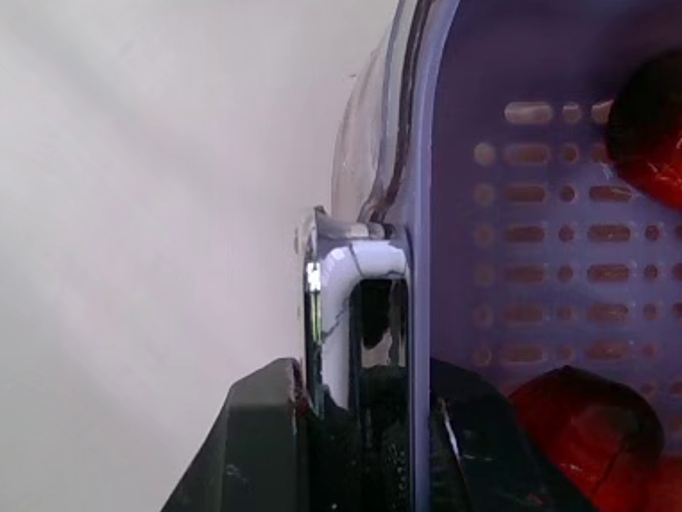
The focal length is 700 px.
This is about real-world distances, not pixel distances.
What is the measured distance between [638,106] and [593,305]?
0.123 ft

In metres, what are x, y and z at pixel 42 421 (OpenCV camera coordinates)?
(-0.064, 0.035, 0.142)

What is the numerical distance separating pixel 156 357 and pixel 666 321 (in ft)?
0.34

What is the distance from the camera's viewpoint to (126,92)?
144mm

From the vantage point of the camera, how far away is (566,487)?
66mm

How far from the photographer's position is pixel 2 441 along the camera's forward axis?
0.462 feet

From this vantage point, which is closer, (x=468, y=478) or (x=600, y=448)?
(x=468, y=478)

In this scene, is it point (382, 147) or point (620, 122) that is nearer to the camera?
point (382, 147)

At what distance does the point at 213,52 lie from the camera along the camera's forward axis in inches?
5.76

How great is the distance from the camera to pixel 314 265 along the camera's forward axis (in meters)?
0.07

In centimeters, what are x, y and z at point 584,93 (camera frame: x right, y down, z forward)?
(4.5, -3.0, 13.7)

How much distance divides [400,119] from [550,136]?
0.07m

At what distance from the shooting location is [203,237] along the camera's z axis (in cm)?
14.6

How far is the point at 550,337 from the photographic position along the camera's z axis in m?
0.14

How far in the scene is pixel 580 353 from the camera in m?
0.14

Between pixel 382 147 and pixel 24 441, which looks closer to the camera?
pixel 382 147

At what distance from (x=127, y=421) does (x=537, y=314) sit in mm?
87

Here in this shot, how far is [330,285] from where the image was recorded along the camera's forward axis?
72 mm

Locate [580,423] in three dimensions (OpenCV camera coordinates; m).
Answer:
(0.042, 0.029, 0.124)

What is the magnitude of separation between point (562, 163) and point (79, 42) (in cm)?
9.9

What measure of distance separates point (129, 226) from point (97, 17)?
42 millimetres
